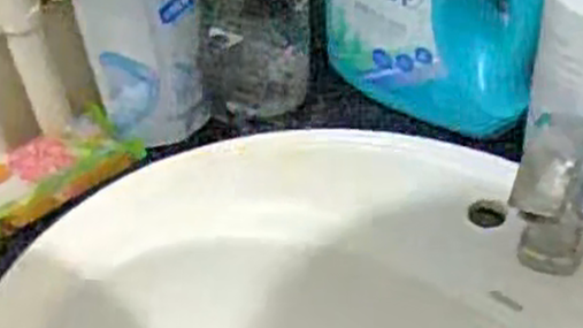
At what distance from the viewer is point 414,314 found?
0.614 meters

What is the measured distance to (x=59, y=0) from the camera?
70.0cm

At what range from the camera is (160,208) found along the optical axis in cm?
65.0

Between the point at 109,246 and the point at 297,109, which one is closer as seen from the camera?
the point at 109,246

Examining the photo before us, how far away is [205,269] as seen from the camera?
0.635 meters

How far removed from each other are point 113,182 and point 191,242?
0.245ft

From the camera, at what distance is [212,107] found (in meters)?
0.732

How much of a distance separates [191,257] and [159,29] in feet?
0.524

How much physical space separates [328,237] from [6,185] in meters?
0.227

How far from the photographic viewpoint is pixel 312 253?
0.635m

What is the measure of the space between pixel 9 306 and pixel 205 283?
11.8cm

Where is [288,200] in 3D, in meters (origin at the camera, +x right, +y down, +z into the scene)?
(-0.001, 0.026, 0.655)

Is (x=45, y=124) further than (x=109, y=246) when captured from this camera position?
Yes

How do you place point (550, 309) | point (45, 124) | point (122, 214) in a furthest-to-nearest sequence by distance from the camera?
point (45, 124), point (122, 214), point (550, 309)

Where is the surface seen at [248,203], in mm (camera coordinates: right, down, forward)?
(-28, 27, 649)

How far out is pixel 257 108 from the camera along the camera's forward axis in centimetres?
74.5

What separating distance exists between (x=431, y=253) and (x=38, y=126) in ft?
1.030

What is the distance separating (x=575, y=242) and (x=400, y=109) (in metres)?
0.194

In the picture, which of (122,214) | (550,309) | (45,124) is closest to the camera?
(550,309)

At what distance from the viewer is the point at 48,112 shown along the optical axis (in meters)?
0.727

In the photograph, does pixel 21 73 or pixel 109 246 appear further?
pixel 21 73

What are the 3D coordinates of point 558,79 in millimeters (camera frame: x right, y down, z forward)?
(175, -55, 585)

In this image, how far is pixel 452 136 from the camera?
0.710 m
